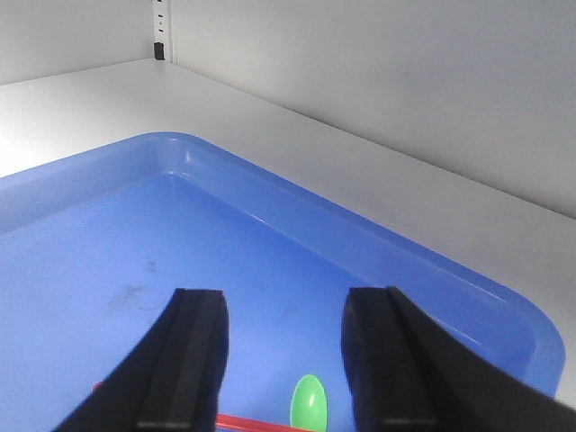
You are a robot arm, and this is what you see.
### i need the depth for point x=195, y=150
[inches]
about 14.2 inches

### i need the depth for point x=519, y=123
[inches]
about 15.5 inches

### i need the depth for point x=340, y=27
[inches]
about 18.2 inches

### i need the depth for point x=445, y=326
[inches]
about 10.3 inches

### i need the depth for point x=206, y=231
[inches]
about 12.2 inches

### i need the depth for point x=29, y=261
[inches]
about 10.6 inches

